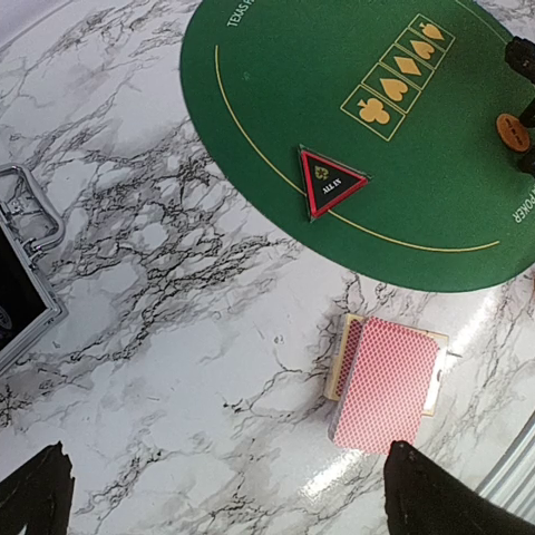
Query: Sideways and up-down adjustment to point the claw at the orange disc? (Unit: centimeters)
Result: 32.2 cm to the right, 9.7 cm up
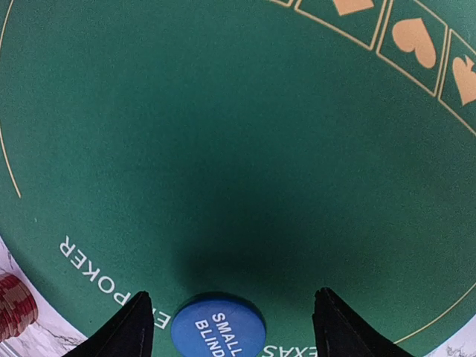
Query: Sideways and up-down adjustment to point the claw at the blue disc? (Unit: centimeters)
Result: 1.0 cm to the left, 2.8 cm down
